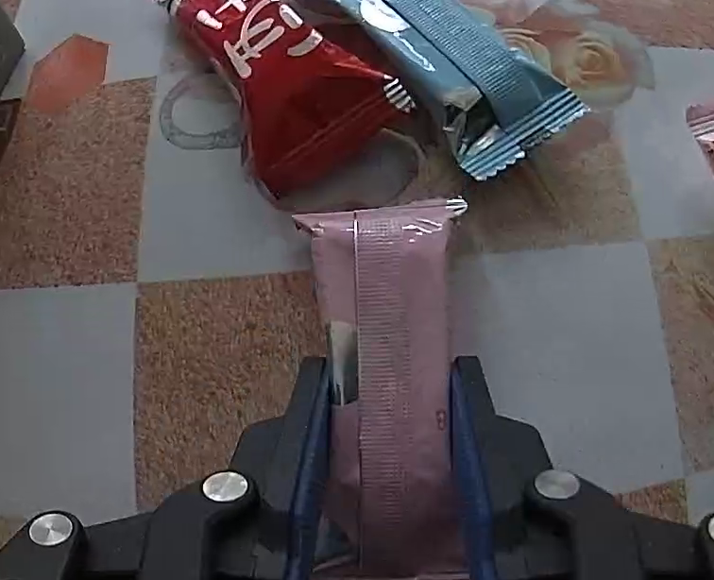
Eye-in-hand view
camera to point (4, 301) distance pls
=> Roughly 139mm.
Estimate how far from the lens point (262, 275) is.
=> Roughly 139mm.
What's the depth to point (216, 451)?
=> Roughly 128mm.
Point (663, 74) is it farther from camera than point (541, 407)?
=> Yes.
